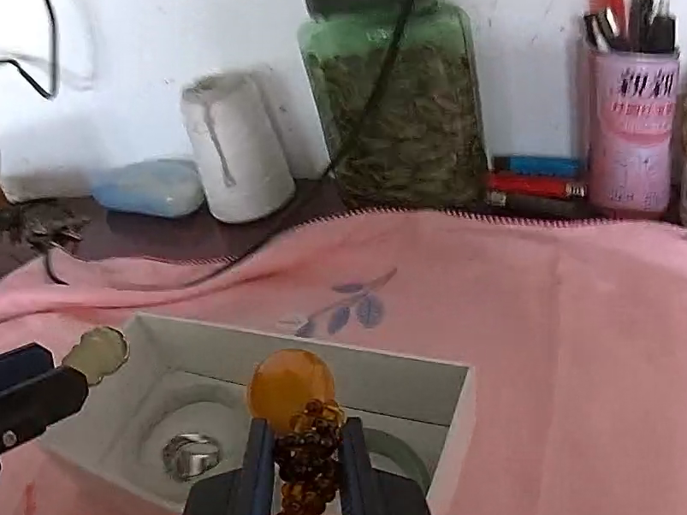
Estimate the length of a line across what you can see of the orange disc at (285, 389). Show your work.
Physical size ≈ 2.3 cm
Edges: (249, 411), (328, 365)
Apparent size = √((328 − 249)² + (411 − 365)²) = 91 px
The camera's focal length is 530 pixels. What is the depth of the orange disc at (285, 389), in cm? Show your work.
Depth = focal length × physical size / apparent size = 530 × 2.3 / 91 = 13.4 cm
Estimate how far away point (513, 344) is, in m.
0.255
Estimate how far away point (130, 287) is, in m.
0.365
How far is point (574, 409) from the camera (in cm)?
21.6
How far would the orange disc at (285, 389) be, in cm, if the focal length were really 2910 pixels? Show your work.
Depth = focal length × physical size / apparent size = 2910 × 2.3 / 91 = 73.5 cm
